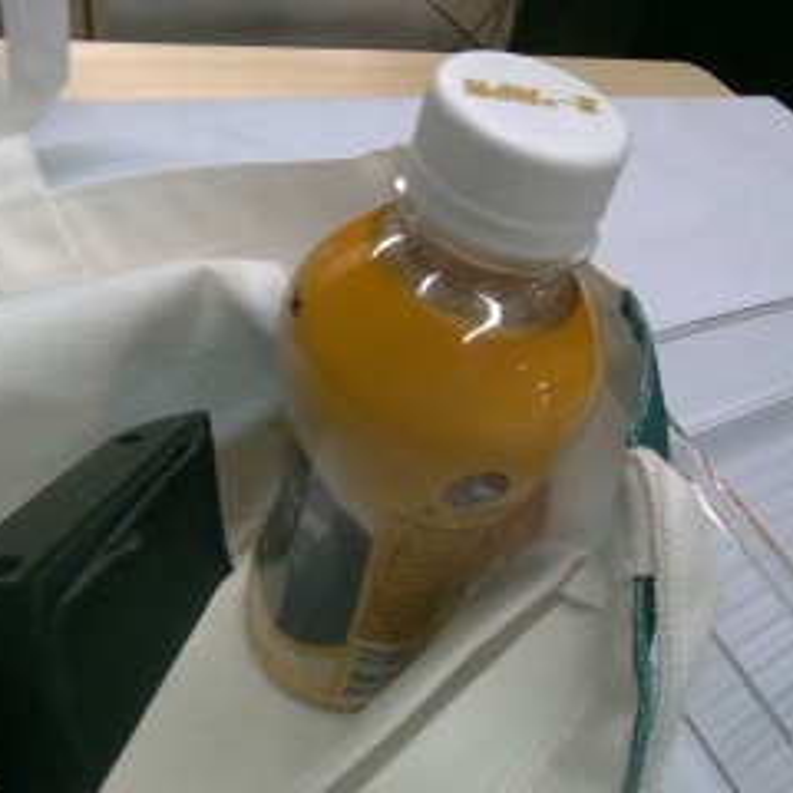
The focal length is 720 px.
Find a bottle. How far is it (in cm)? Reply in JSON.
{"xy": [437, 341], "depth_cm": 10.5}
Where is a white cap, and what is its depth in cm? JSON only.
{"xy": [517, 156], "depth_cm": 8.9}
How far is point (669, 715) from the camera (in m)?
0.111
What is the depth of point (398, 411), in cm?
10.7
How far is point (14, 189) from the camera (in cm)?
19.8
